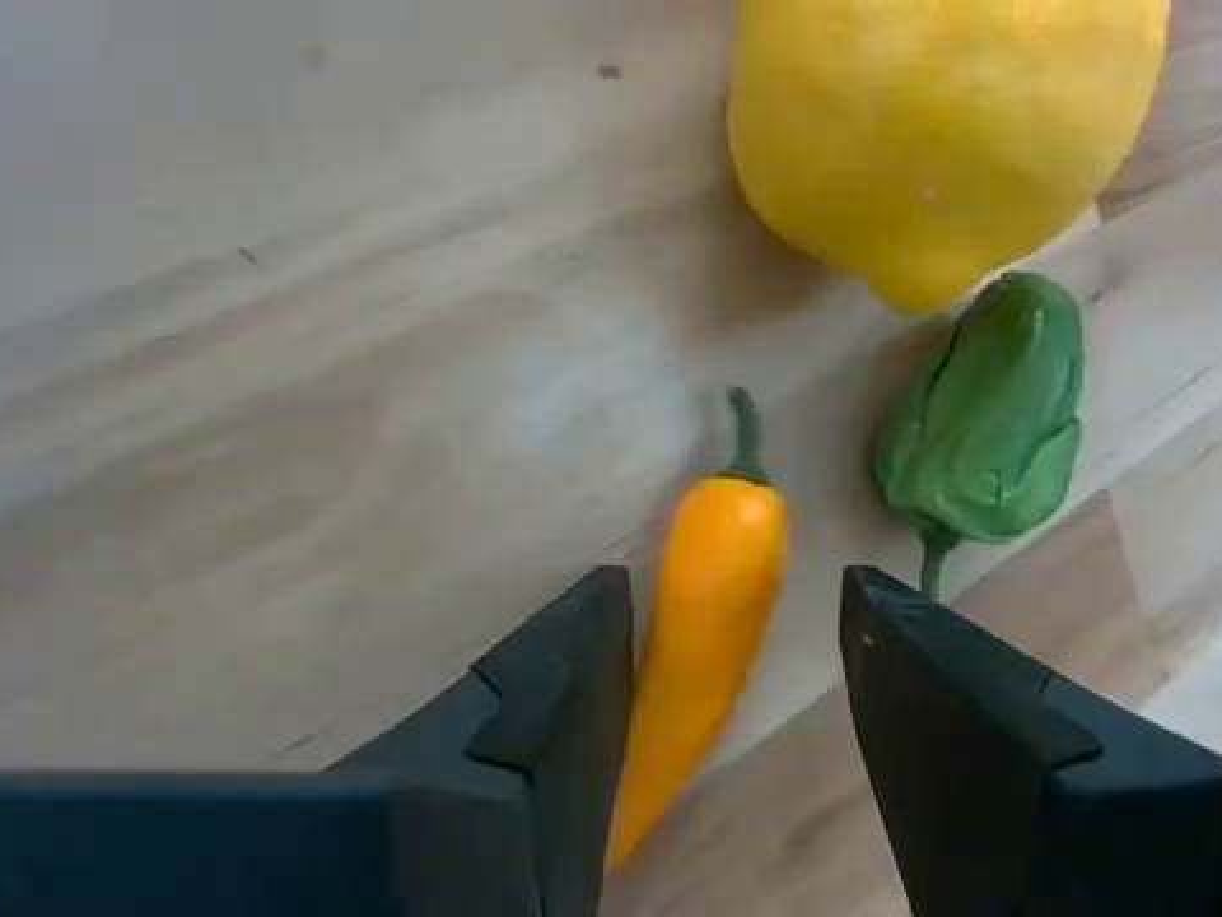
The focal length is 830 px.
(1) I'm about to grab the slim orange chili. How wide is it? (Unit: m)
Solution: approx. 0.015m
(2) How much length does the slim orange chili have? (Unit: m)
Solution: approx. 0.054m
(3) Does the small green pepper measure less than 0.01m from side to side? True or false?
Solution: false
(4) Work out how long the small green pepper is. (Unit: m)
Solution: approx. 0.040m
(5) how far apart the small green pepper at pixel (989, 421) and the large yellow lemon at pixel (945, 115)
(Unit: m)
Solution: approx. 0.047m
